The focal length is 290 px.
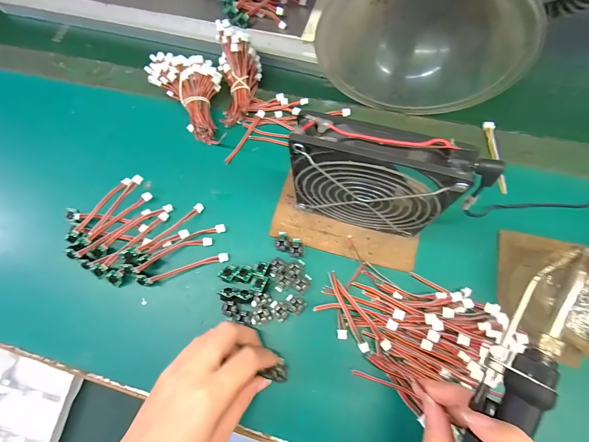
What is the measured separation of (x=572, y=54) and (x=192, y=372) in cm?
56.1

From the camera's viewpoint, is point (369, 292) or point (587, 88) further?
point (587, 88)

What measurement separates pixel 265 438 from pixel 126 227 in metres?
0.23

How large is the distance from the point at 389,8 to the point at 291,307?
30.6 centimetres

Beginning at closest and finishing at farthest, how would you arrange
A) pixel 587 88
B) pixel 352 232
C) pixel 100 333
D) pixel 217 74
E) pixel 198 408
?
pixel 198 408 → pixel 352 232 → pixel 217 74 → pixel 587 88 → pixel 100 333

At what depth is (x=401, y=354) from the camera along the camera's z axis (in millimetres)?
250

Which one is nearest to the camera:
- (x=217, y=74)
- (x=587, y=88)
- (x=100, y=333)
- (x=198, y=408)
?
(x=198, y=408)

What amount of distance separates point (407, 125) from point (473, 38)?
0.328 feet

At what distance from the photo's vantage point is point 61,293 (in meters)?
0.52

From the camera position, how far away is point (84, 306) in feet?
1.82

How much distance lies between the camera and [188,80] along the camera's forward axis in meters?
0.33

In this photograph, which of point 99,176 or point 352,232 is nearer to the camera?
point 352,232

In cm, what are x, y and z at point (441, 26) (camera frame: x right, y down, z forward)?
(14.3, -18.9, 28.1)

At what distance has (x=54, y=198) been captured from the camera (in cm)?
47.1

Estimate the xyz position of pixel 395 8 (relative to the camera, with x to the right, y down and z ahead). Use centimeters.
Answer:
(10.0, -21.0, 28.4)

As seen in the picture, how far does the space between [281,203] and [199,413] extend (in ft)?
0.63

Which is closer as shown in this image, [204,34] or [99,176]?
[204,34]

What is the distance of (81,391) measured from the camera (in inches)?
19.37

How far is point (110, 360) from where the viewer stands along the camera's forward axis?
1.999 ft

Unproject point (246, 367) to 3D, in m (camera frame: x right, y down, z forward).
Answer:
(-0.035, 0.106, 0.210)

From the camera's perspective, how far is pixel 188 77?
0.33 m

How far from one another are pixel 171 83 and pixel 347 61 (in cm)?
19.8

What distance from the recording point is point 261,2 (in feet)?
1.30
